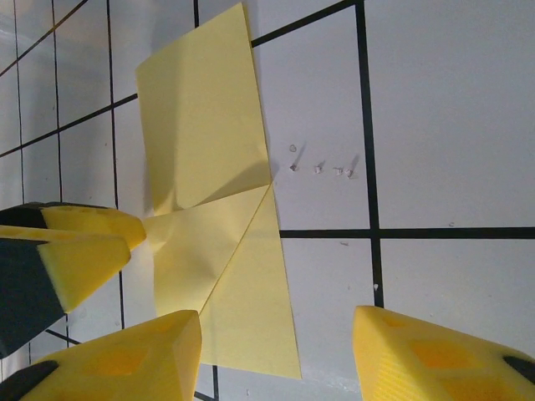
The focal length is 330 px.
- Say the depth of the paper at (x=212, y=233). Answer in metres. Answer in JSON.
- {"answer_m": 0.193}
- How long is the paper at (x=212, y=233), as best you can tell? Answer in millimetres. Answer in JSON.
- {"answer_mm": 200}
